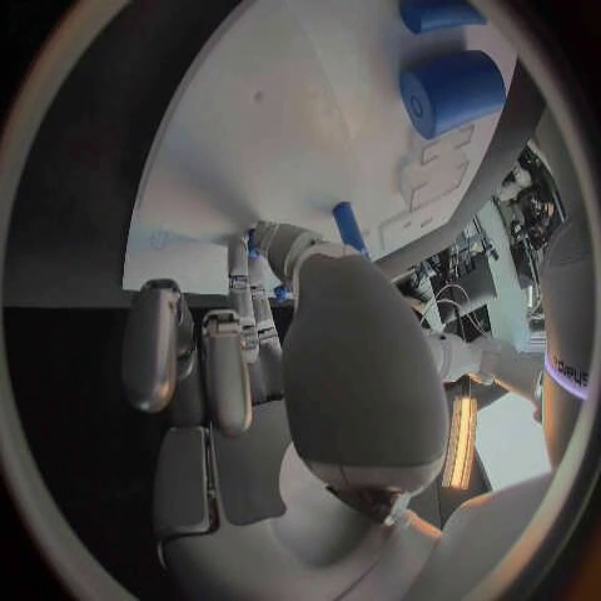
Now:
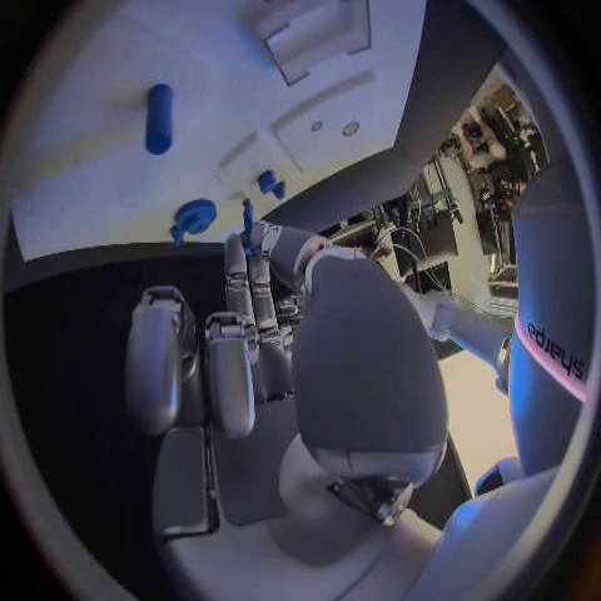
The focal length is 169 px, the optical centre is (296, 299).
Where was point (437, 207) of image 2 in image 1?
[473, 249]
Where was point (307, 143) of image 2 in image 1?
[396, 233]
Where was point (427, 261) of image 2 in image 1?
[468, 305]
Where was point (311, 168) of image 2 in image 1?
[390, 246]
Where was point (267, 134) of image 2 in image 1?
[375, 229]
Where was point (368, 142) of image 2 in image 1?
[432, 224]
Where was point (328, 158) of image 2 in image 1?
[403, 239]
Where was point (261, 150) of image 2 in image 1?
[367, 239]
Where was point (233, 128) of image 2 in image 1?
[359, 225]
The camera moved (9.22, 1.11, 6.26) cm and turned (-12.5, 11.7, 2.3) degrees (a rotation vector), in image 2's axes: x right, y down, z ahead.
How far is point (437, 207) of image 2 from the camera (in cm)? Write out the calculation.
Same point in image 1: (473, 249)
Lens distortion: too large to triangulate
Estimated depth ≈ 113.1 cm
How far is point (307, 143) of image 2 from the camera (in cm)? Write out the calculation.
Same point in image 1: (396, 233)
Lens distortion: too large to triangulate
Estimated depth ≈ 16.9 cm
